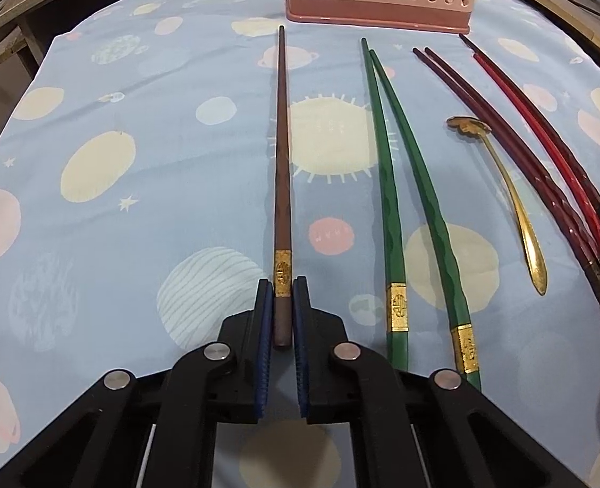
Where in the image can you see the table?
[95, 231]

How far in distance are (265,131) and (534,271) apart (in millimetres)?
160

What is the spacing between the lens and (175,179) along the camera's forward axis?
15.4 cm

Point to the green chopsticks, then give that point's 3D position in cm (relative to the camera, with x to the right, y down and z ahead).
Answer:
(390, 213), at (4.1, -1.3, 14.4)

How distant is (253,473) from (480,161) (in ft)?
0.61

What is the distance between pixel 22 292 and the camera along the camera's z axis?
12.2 cm

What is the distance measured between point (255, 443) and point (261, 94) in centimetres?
18.4

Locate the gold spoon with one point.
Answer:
[513, 199]

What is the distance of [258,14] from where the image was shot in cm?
24.4

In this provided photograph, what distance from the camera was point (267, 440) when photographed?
0.337 feet

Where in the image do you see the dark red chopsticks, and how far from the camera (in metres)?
(533, 168), 0.158 metres

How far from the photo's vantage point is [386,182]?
0.501 ft

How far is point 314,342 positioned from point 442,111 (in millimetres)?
168

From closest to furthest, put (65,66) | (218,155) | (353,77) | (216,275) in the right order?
(216,275), (218,155), (353,77), (65,66)

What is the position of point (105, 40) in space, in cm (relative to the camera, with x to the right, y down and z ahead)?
(-19.5, -19.9, 23.7)

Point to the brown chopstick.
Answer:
(281, 157)

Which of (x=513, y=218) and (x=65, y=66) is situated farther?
(x=65, y=66)

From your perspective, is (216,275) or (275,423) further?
(216,275)

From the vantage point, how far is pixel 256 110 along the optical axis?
0.18 meters

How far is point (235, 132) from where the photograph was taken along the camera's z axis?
0.557 feet

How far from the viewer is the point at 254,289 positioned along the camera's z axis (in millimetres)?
129

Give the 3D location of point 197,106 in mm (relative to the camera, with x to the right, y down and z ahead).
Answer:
(-62, -83, 181)
